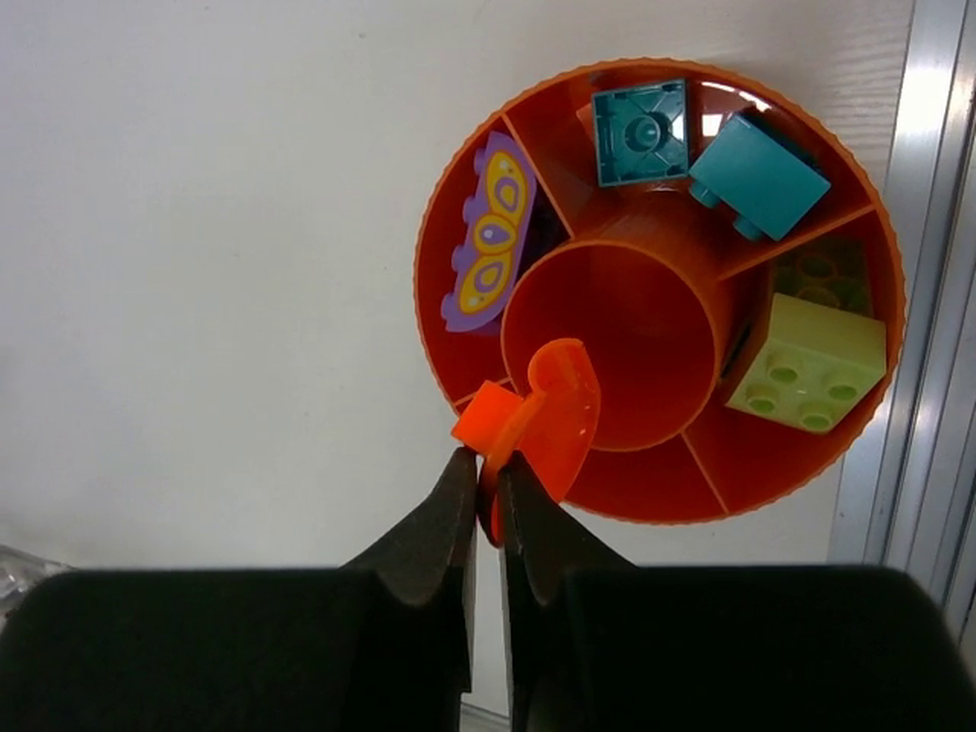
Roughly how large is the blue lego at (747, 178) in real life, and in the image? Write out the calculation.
Real size ≈ 3.1 cm
Edges: (708, 147), (799, 218)
Size in pixels = √((799 − 708)² + (218 − 147)²) = 115 px
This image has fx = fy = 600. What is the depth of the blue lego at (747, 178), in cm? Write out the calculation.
Depth = focal length × real size / size in pixels = 600 × 3.1 / 115 = 16.2 cm
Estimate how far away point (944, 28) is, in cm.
20.1
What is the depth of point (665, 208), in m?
0.200
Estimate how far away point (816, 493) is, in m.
0.280
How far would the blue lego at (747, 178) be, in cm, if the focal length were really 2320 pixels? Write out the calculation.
Depth = focal length × real size / size in pixels = 2320 × 3.1 / 115 = 62.5 cm
